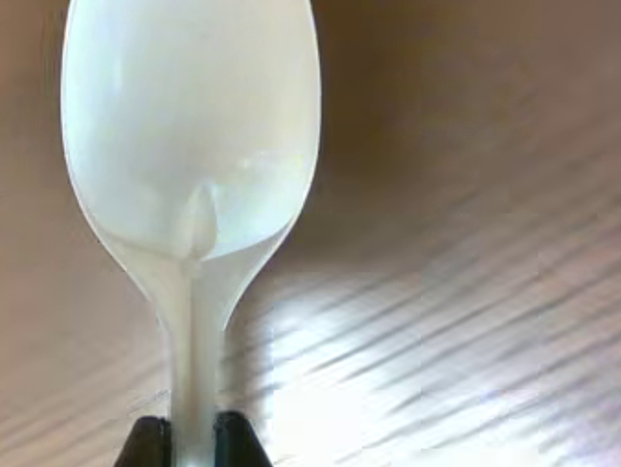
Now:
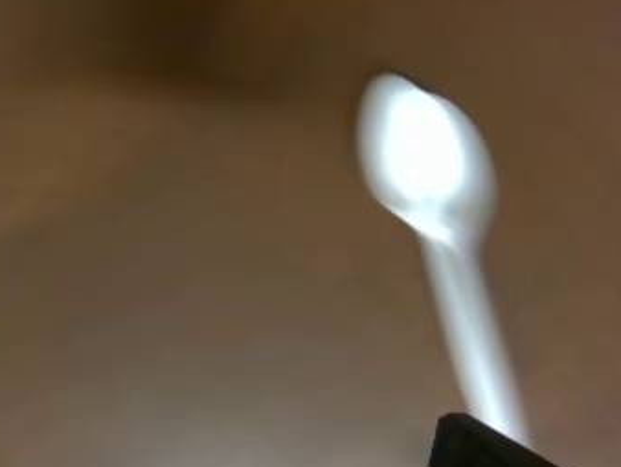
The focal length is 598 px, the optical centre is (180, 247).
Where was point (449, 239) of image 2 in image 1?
out of view
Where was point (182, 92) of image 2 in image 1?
out of view
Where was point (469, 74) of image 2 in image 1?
out of view
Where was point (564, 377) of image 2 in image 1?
out of view
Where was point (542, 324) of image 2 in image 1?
out of view
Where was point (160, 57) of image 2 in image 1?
out of view
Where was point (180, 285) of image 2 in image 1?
[334, 284]
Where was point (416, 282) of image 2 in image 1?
out of view
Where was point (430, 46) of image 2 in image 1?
out of view
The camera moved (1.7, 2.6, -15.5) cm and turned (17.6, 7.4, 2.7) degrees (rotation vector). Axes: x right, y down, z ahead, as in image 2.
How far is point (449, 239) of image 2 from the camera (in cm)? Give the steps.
Same point in image 1: out of view, so can't triangulate
Estimated depth ≈ 25.8 cm
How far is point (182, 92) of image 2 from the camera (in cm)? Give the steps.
Same point in image 1: out of view, so can't triangulate
Estimated depth ≈ 27.3 cm
